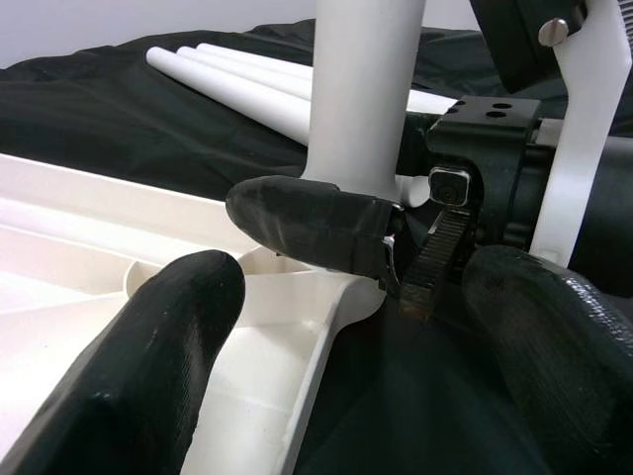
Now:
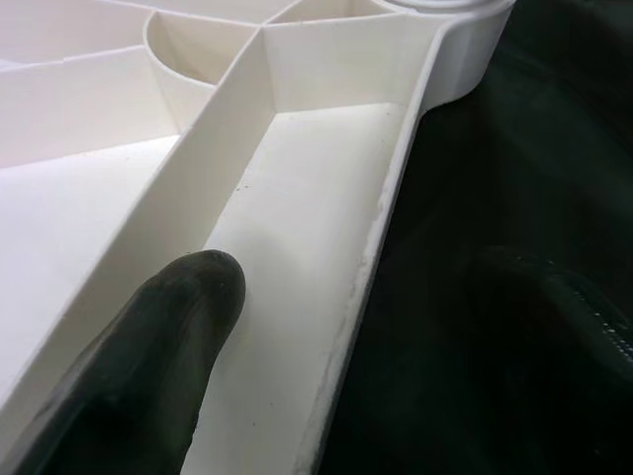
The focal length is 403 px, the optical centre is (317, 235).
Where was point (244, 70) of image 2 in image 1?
hidden
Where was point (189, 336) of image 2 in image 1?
on the gripper
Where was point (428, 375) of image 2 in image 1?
out of view
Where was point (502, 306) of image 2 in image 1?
out of view
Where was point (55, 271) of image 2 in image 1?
out of view
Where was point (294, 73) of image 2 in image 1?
hidden
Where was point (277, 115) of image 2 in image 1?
hidden
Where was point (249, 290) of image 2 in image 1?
out of view
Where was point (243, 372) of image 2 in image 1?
out of view
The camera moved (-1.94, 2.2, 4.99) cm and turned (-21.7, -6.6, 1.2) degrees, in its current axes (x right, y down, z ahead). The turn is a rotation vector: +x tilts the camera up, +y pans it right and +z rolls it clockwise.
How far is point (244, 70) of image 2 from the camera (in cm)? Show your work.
Match in image 1: hidden, so can't triangulate
Depth by eye: about 13.9 cm
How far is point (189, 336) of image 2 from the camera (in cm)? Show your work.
Match in image 1: it moves with the camera, so can't triangulate
Depth by eye: about 6.7 cm
